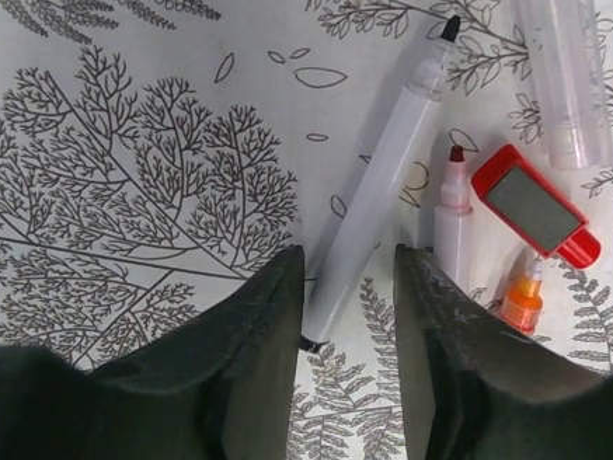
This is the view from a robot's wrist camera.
Q: Should the camera swing left or right to carry the red cap at <535, 213> away from the centre of the view?
A: left
Q: Which horizontal direction in the camera image points from the red cap at <535, 213> toward the white pen at <382, 160>: left or right?
A: left
